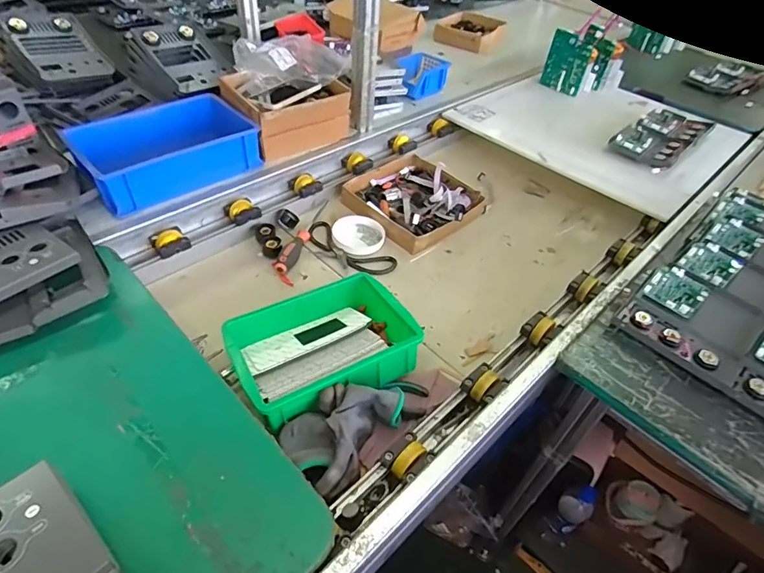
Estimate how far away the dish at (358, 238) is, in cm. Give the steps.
Edge pixels: (331, 236), (385, 236)
Real size: about 10.6 cm
Apparent size = 385 - 331 = 54 px
Focal length: about 460 px
Distance = focal length * real size / apparent size = 460 * 10.6 / 54 = 90.3 cm
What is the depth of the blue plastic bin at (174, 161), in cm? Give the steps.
Edge pixels: (85, 172), (258, 127)
Real size: about 34.0 cm
Apparent size = sqrt((258 - 85)^2 + (172 - 127)^2) = 179 px
Distance = focal length * real size / apparent size = 460 * 34.0 / 179 = 87.4 cm
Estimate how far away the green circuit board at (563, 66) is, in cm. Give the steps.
Edge pixels: (578, 33), (558, 92)
Real size: about 17.3 cm
Apparent size = sqrt((578 - 558)^2 + (92 - 33)^2) = 62 px
Distance = focal length * real size / apparent size = 460 * 17.3 / 62 = 128.4 cm
